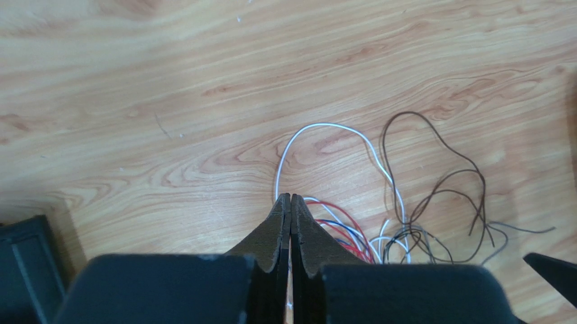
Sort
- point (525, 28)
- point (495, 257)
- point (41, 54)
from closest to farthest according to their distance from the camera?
point (41, 54)
point (525, 28)
point (495, 257)

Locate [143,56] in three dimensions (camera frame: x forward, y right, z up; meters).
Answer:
(0.269, -0.138, 0.100)

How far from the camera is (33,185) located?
0.894 ft

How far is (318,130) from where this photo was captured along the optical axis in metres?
0.30

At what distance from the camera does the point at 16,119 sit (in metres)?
0.26

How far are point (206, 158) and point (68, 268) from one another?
0.573 ft

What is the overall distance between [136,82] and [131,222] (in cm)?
13.7

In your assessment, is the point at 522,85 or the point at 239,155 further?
the point at 522,85

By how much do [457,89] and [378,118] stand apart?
0.305ft

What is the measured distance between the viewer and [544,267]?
286 millimetres

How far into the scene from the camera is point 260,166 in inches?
11.67

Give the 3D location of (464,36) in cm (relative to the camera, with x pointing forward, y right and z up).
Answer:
(30.4, 18.0, 13.5)

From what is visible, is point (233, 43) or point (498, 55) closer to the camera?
point (233, 43)

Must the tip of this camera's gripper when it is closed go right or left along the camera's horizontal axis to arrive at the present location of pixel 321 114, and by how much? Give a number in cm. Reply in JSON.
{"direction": "right", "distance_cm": 3.0}

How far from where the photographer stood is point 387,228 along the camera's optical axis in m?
0.32

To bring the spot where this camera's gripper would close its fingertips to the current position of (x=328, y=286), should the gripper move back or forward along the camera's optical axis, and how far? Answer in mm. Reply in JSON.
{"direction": "back", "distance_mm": 118}

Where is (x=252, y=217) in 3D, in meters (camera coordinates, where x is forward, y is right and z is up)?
(0.303, -0.041, -0.055)

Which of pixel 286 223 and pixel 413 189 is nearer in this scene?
pixel 286 223

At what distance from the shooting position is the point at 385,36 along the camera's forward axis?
0.965ft

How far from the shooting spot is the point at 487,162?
32.7cm

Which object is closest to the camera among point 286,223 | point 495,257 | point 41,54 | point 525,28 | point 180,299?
point 180,299

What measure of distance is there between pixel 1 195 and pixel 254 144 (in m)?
0.24

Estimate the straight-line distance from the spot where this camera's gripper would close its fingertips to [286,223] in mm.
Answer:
49

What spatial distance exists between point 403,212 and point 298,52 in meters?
0.20

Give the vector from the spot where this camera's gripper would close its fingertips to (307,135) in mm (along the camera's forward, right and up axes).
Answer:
(149, 16, 49)

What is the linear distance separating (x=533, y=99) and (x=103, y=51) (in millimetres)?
447

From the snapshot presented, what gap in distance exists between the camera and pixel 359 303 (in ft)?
0.10
